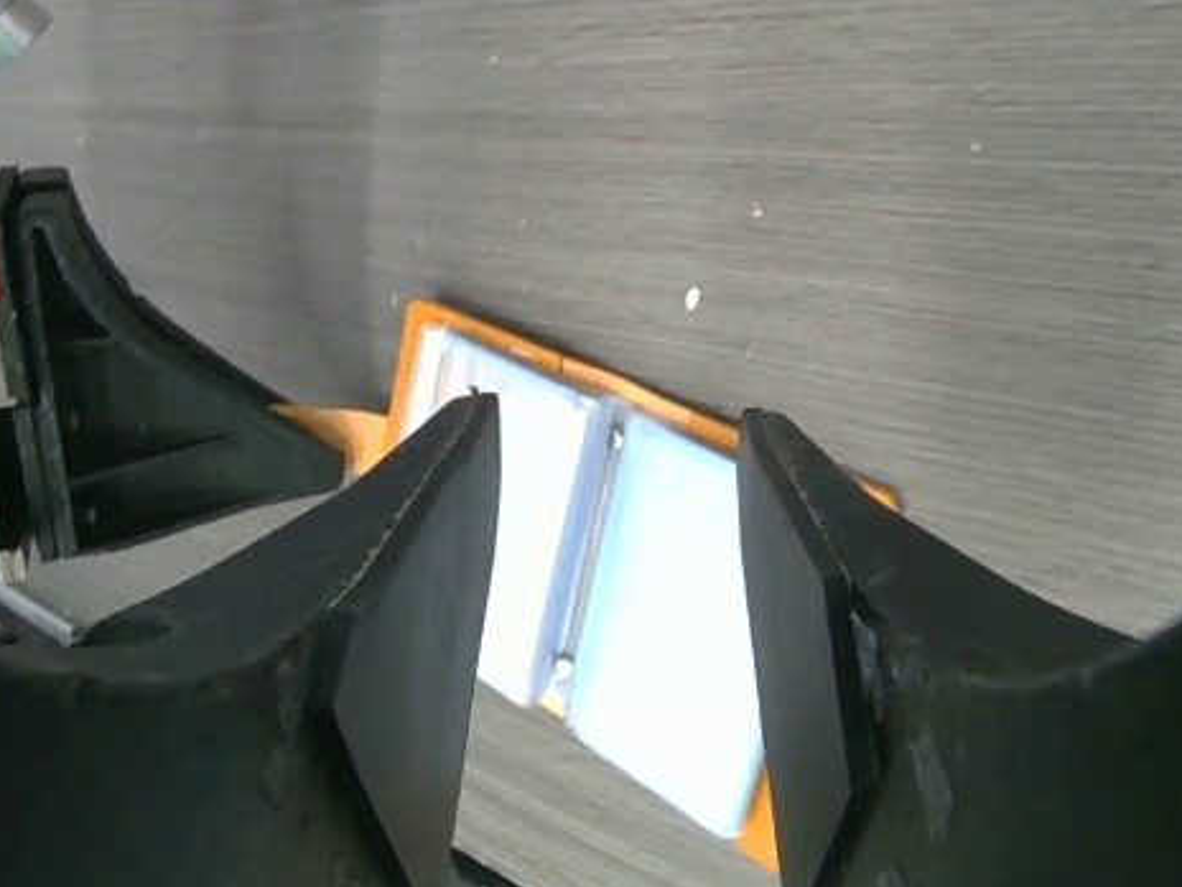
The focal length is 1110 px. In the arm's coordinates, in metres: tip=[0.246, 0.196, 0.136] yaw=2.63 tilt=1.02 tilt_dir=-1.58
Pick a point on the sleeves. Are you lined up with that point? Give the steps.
Sleeves: at (653, 582)
Going straight down, the gripper lands at: (954, 365)
Offset right in the image ≈ -0.075 m
Offset up in the image ≈ -0.060 m
Image right, in the arm's axes = (cos(yaw), sin(yaw)) = (cos(2.63), sin(2.63)) = (-0.872, 0.490)
Image up, in the arm's axes = (-sin(yaw), cos(yaw)) = (-0.490, -0.872)
Move = offset right × image right + offset up × image up = -0.075 × (-0.872, 0.490) + (-0.060) × (-0.490, -0.872) = (0.095, 0.016) m
Goal = tip + move = (0.246, 0.196) + (0.095, 0.016) = (0.341, 0.212) m
Distance to move = √(0.095² + 0.016²) = 0.096 m
Lined up (within 0.02 m)? 0.096 ≥ 0.02, so no
